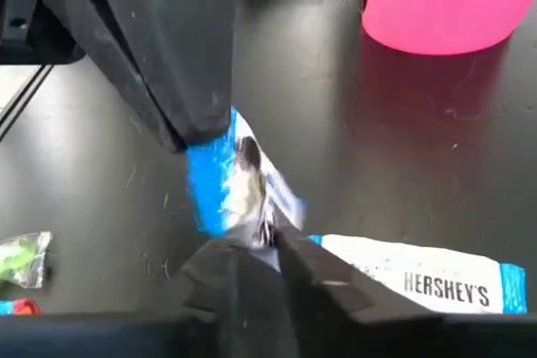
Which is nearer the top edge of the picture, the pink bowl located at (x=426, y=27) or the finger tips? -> The pink bowl located at (x=426, y=27)
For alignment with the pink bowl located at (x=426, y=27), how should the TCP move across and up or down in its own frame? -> 13.4 centimetres to the right, 7.8 centimetres up
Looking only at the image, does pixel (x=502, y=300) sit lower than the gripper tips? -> Yes
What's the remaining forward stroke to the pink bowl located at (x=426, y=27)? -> Approx. 16.9 centimetres
